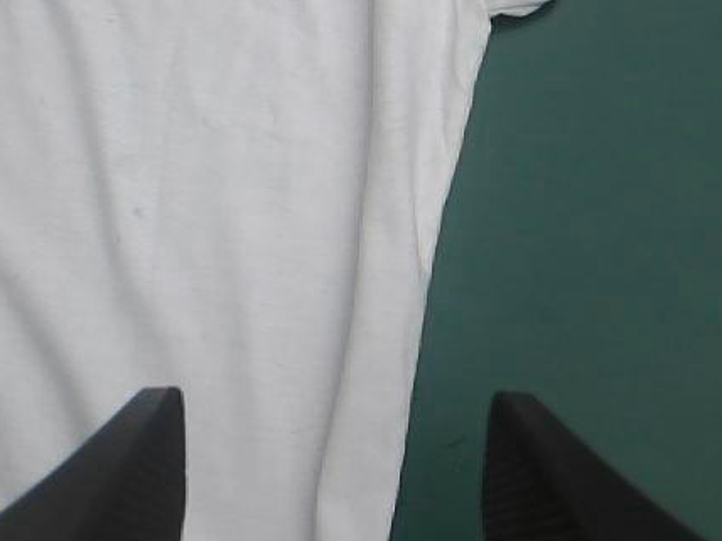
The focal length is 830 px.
By my estimate, the spot at pixel 164,342 is 34.5 cm from the camera.
The distance from the camera to the spot at pixel 220,513 is 32.9 cm.
The spot at pixel 459,90 sits 36.3 cm from the camera.
The spot at pixel 685,147 sits 35.4 cm from the camera.
Between the spot at pixel 434,427 and the spot at pixel 522,484, the nearer to the camera turns out to be the spot at pixel 522,484.
